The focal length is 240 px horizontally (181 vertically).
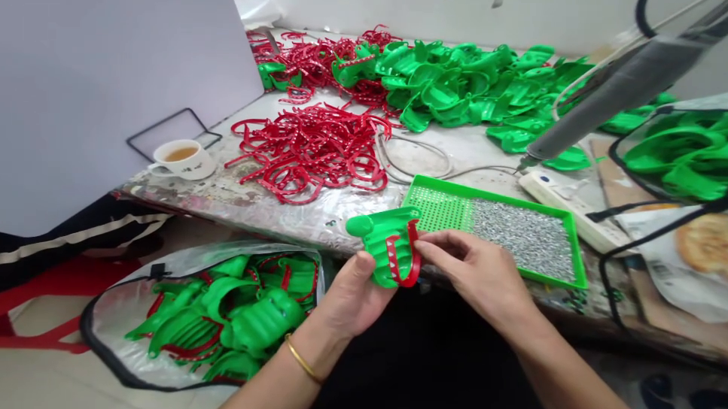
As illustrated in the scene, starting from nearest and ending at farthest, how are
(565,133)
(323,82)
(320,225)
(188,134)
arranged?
1. (565,133)
2. (320,225)
3. (188,134)
4. (323,82)

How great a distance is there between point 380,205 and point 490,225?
175mm

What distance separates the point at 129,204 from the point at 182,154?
308 millimetres

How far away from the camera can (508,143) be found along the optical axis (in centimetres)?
50.0

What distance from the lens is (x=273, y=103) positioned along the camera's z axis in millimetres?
575

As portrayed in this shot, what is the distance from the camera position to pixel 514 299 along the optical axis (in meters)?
0.224

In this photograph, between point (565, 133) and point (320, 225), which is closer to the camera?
point (565, 133)

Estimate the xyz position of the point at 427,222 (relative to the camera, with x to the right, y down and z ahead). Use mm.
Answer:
(101, 34, 404)

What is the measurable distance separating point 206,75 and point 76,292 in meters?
0.915

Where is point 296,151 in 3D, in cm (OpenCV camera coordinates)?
(-13.3, -13.9, 43.9)

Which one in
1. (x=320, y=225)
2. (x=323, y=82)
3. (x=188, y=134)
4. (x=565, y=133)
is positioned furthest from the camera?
(x=323, y=82)

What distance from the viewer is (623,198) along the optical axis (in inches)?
18.95

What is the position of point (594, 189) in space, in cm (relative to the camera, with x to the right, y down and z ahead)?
(44.5, -4.4, 50.3)

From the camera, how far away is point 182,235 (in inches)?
41.45

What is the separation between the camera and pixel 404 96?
22.41 inches

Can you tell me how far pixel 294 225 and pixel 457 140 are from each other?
443 mm

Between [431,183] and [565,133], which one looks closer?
[565,133]

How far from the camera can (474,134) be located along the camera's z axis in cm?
56.8

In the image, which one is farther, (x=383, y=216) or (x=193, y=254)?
(x=193, y=254)

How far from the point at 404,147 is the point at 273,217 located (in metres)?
0.339

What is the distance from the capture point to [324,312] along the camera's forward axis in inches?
10.12

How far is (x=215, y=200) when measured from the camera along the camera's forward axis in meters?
0.398

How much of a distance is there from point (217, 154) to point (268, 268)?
0.341 metres
